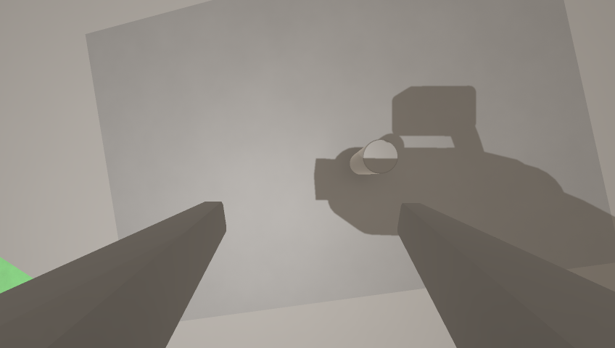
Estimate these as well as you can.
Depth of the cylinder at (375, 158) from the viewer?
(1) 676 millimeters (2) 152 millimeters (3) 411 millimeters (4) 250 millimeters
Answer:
2
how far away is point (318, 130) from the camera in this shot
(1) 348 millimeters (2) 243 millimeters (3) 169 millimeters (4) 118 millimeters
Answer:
2
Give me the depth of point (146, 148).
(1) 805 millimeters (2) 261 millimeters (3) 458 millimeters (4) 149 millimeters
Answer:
2
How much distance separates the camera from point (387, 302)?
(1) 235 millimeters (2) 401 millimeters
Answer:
1
